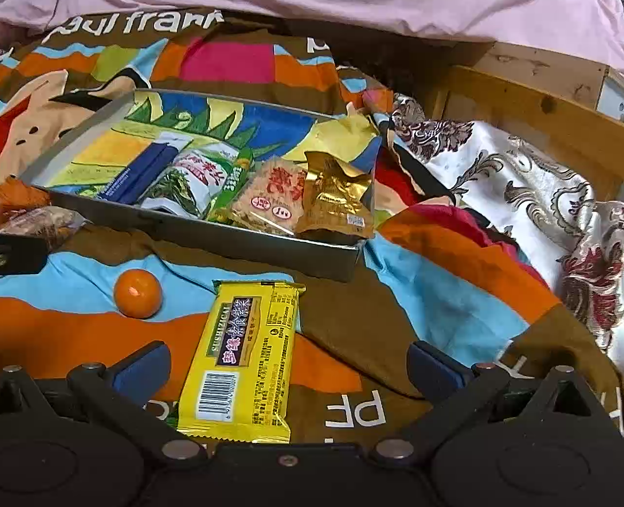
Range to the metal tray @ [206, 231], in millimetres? Approximately 267 mm.
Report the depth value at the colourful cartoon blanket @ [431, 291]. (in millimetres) Approximately 237 mm.
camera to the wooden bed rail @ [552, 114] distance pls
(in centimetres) Approximately 36.4 cm.
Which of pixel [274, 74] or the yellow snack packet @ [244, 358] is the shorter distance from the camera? The yellow snack packet @ [244, 358].
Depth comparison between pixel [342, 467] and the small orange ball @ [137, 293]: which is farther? The small orange ball @ [137, 293].
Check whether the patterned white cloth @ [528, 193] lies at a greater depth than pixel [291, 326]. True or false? True.
